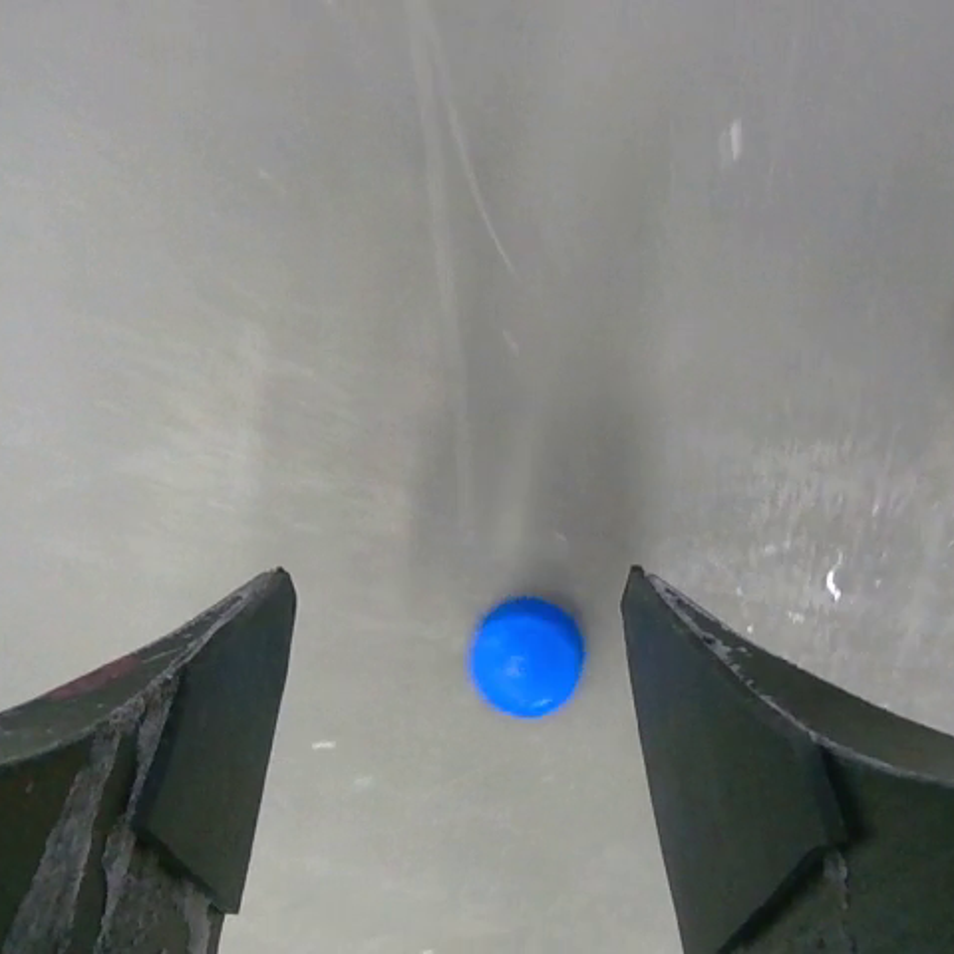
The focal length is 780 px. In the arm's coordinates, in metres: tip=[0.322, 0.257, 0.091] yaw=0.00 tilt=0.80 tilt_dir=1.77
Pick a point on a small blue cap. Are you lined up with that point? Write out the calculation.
Small blue cap: at (529, 646)
Where the gripper would land if it went straight down: (511, 536)
Gap right in the image: about 0.006 m
Gap up in the image: about -0.028 m
Image right, in the arm's axes = (cos(yaw), sin(yaw)) = (cos(0.00), sin(0.00)) = (1.000, 0.000)
Image up, in the arm's axes = (-sin(yaw), cos(yaw)) = (0.000, 1.000)
Move = gap right * image right + gap up * image up = 0.006 * (1.000, 0.000) + (-0.028) * (0.000, 1.000) = (0.006, -0.028) m
Goal = tip + move = (0.322, 0.257) + (0.006, -0.028) = (0.328, 0.229) m
Length of the move = sqrt(0.006^2 + (-0.028)^2) = 0.029 m
Lined up (within 0.02 m)? 0.029 >= 0.02, so no
